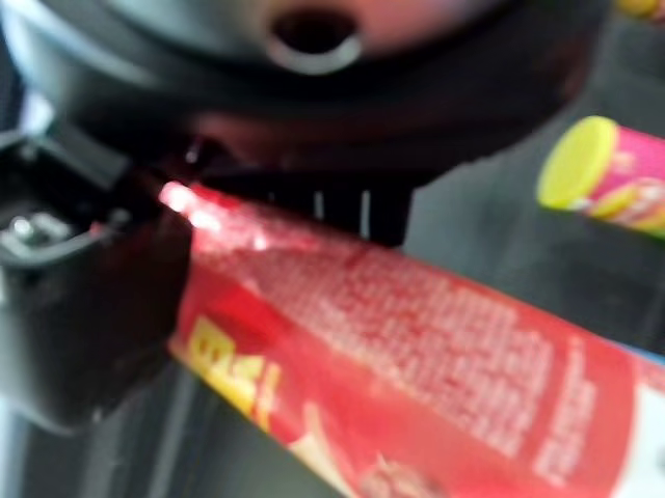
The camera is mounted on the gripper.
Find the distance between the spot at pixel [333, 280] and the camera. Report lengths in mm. 78 mm.
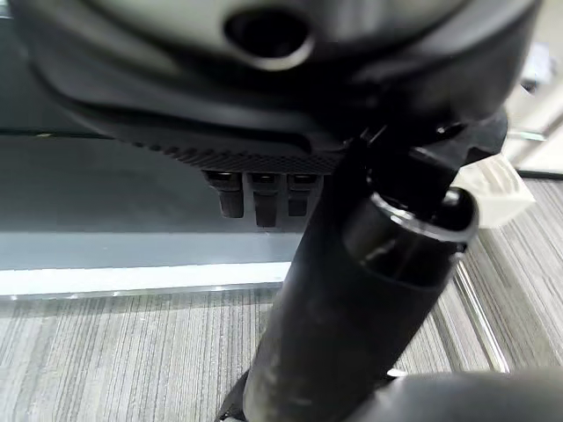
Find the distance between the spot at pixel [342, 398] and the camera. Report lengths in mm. 89 mm.
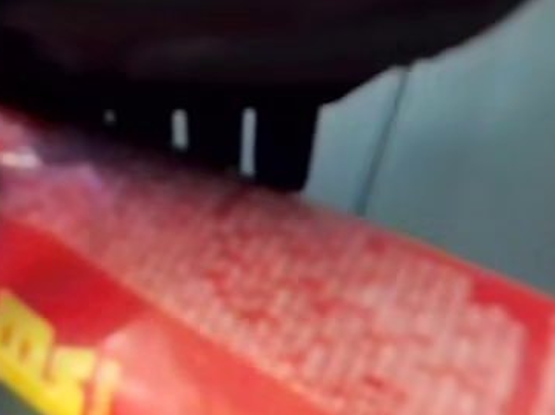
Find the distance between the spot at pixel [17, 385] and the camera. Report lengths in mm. 72 mm.
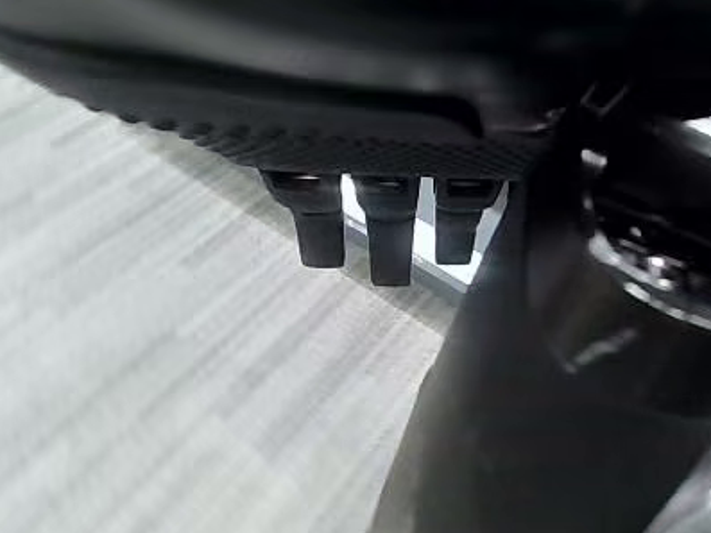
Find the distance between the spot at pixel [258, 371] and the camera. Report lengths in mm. 671 mm.
